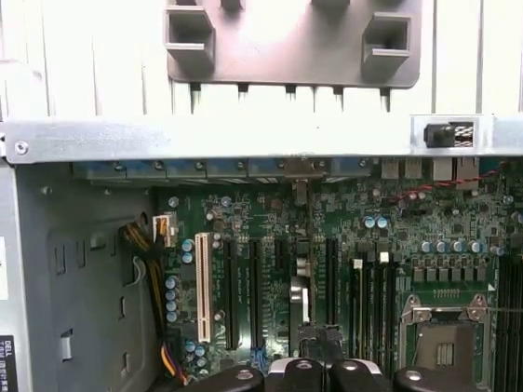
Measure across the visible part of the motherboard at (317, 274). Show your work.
Physical span ≈ 27.3 cm
Edges: (166, 274), (498, 274)
Span in the image = 498 - 166 = 332 px
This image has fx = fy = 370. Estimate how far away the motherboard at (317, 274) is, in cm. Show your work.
Distance = focal length × physical span / span in the image = 370 × 27.3 / 332 = 30.4 cm
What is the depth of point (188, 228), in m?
0.29
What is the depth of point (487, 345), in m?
0.31
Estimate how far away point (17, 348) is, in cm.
15.2
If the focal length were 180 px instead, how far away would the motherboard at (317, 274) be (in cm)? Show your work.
Distance = focal length × physical span / span in the image = 180 × 27.3 / 332 = 14.8 cm
